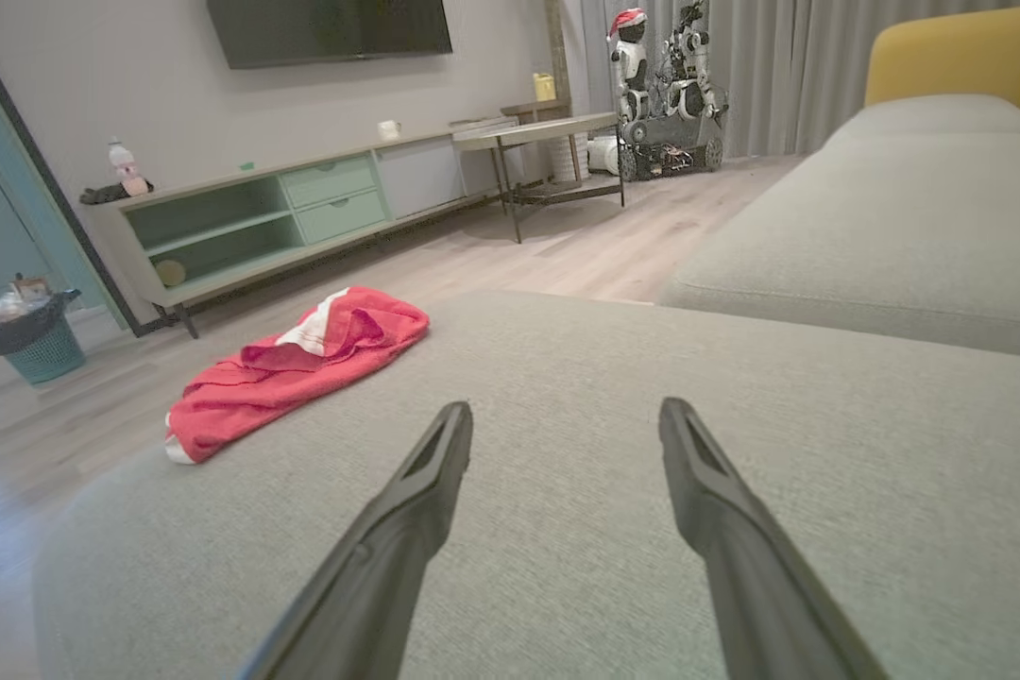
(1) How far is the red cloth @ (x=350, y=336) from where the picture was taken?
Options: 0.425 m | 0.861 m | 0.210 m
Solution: 0.425 m
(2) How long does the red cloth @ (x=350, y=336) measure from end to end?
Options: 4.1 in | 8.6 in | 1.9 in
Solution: 8.6 in
